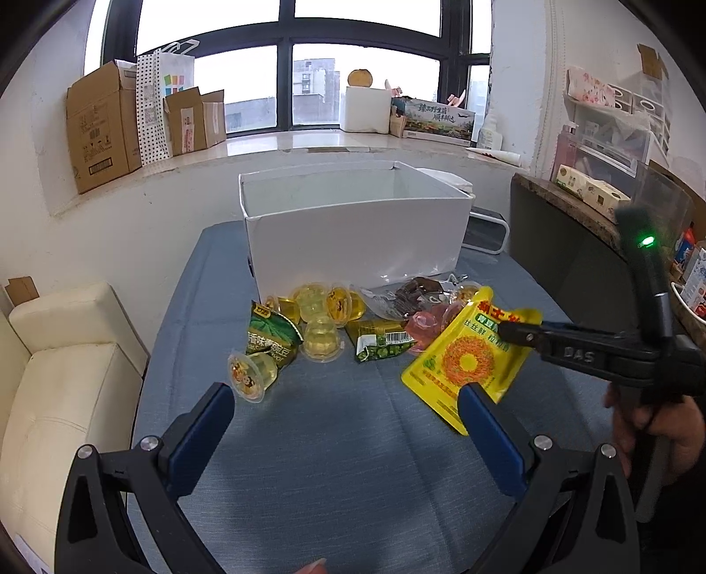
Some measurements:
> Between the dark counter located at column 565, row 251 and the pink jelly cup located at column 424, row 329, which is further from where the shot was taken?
The dark counter, by depth.
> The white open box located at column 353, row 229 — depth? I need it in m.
Maybe 0.28 m.
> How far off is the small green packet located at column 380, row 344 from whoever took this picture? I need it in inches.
The camera is 10 in from the small green packet located at column 380, row 344.
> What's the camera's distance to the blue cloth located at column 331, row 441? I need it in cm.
I'd say 20 cm.
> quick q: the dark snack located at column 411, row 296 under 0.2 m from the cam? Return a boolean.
false
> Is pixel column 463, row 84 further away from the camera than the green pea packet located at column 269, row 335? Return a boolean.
true
